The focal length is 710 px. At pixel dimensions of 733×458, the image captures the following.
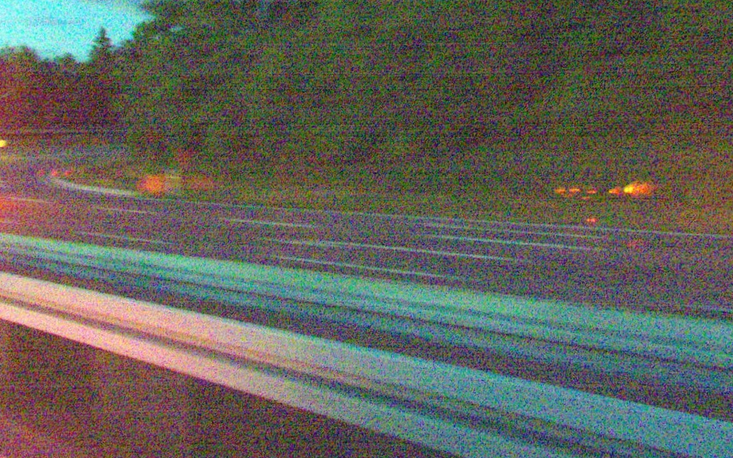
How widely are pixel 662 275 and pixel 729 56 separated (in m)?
12.1

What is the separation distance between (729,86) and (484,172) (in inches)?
274

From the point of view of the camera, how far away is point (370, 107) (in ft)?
81.0

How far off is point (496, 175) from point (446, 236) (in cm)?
904

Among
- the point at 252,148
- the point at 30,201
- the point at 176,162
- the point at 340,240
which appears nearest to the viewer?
the point at 340,240

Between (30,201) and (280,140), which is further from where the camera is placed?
(280,140)

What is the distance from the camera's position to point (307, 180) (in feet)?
89.9

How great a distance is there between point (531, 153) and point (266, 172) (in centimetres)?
1219

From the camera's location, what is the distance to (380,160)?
25750 mm

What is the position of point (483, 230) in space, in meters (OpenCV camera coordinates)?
(2.27, 0.02, 14.17)

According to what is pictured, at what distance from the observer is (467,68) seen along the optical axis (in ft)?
83.3

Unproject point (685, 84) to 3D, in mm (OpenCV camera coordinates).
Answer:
(8208, -3645, 18673)

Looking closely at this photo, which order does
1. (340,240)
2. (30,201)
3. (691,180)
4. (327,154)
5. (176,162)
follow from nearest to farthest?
(340,240), (691,180), (30,201), (327,154), (176,162)

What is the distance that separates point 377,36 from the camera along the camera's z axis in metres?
26.4

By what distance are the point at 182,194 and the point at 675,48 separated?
17683mm

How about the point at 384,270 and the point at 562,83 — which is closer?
the point at 384,270

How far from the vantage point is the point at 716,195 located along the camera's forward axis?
17.2 meters

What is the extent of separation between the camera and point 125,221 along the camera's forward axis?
16621mm

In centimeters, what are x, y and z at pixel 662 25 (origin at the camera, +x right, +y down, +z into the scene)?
(818, -550, 1987)

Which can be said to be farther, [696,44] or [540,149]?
[540,149]

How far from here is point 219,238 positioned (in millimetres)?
12880

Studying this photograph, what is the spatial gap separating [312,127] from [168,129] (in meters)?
13.7

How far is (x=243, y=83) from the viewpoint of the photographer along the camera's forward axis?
31.4 metres
